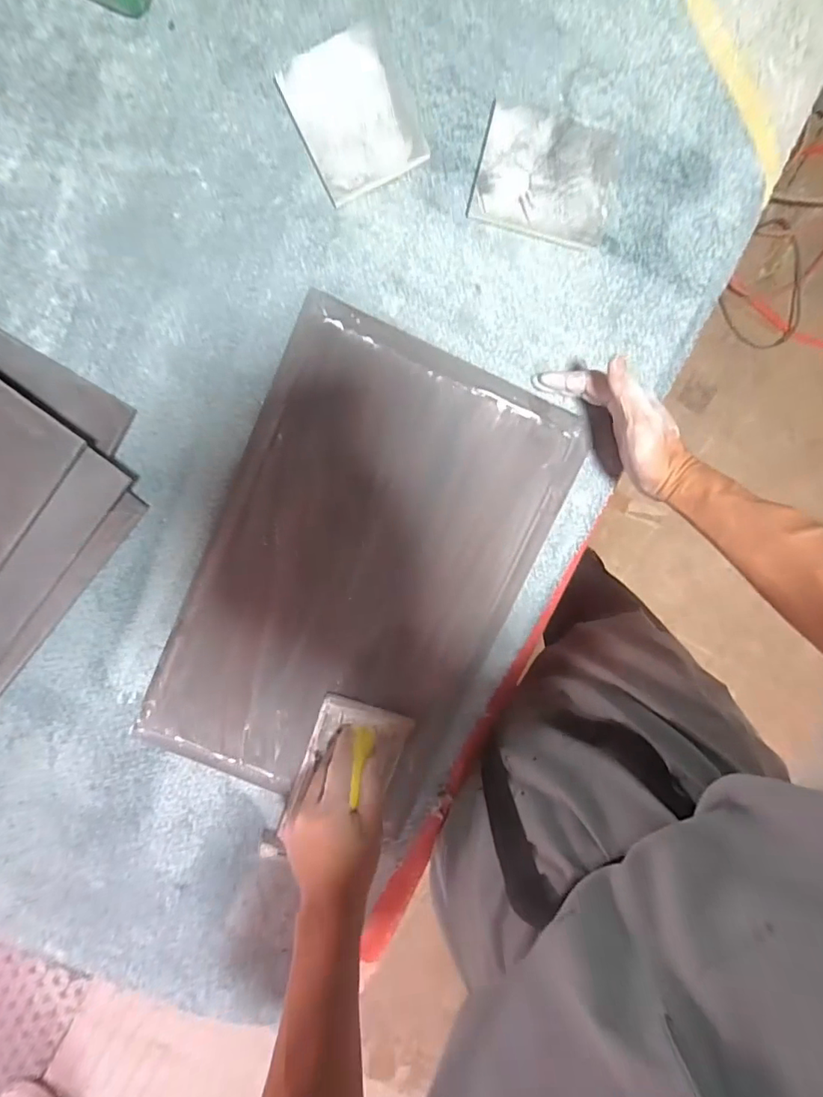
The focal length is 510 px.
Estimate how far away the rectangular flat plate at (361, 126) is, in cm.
46.2
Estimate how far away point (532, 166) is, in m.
0.463
